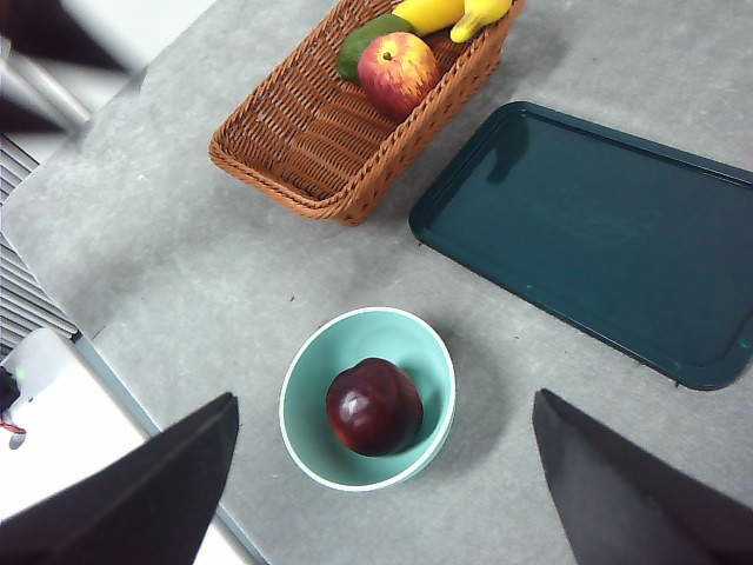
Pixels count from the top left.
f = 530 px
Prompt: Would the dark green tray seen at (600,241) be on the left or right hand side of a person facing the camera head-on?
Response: left

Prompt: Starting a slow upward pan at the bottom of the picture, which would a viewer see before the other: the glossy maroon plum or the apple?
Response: the glossy maroon plum

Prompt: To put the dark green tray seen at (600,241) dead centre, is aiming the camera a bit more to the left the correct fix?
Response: no

